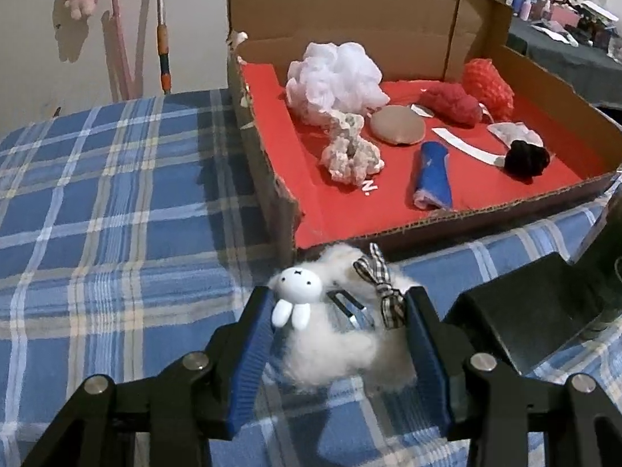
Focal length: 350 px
[request] Hey, quick one: is the black pom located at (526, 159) or the small white plush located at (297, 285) the smaller object in real life?
[reply] small white plush
[request] Would carrying the black pom to the small white plush move it farther from the camera or closer to the camera?
[reply] closer
[request] Which way along the image's horizontal axis does the black pom need to go to meet the small white plush? Reply with left or right.
[reply] left
[request] With the black pom as the fixed target, is the small white plush moved down or up in the image?
[reply] up
